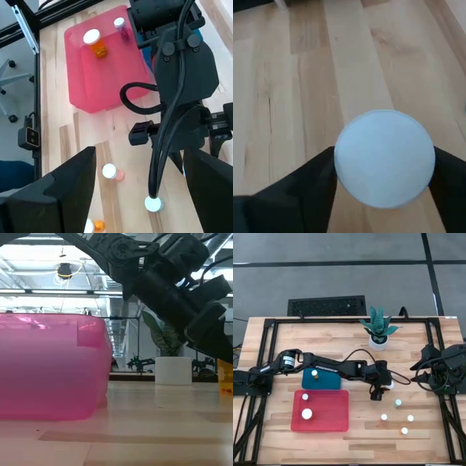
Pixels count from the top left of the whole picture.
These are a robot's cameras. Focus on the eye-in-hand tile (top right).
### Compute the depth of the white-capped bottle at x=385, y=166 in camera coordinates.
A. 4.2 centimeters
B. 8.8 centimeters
B

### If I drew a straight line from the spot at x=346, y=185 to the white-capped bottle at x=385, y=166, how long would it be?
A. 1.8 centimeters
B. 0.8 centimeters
A

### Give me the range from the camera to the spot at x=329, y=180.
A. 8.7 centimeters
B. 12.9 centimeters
A

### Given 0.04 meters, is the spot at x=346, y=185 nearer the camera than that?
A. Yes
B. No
B

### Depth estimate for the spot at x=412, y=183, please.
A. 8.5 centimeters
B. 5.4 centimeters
A

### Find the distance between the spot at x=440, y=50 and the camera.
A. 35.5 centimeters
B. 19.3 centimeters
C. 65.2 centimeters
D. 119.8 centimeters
B

